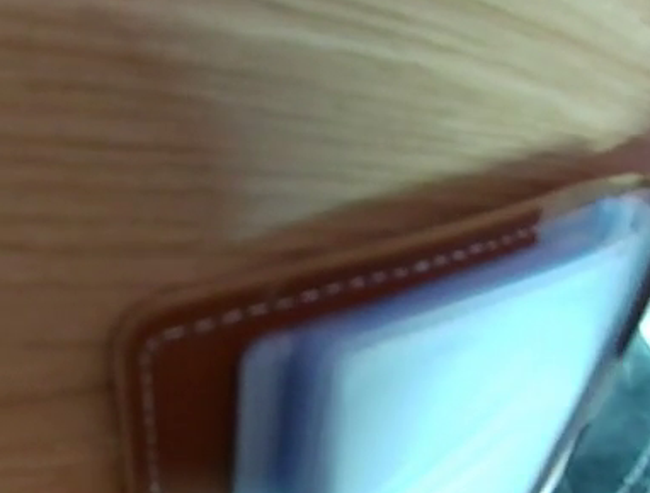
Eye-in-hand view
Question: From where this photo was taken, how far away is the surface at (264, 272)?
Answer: 3.0 inches or so.

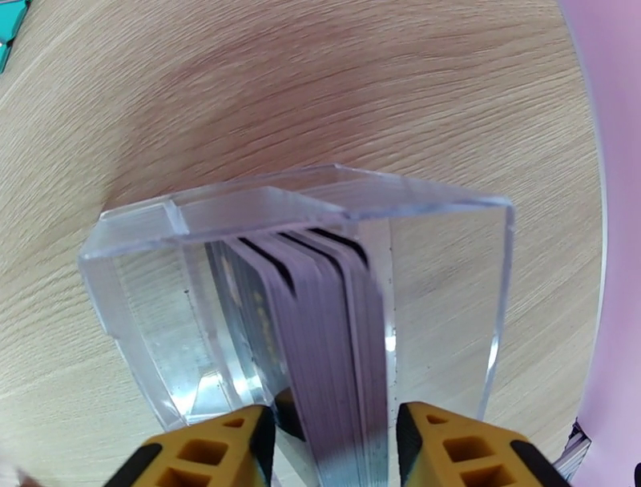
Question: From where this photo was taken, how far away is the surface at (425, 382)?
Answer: 6.3 inches or so.

